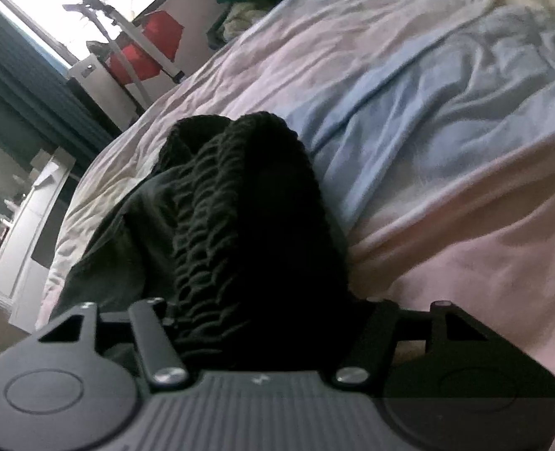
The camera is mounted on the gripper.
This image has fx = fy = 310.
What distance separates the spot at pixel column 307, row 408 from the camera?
4.9 centimetres.
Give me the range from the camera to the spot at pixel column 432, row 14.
28.0 centimetres.
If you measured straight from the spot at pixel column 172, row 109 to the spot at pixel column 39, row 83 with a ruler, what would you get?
166.4 centimetres.
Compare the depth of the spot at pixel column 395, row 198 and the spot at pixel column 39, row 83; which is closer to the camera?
The spot at pixel column 395, row 198.
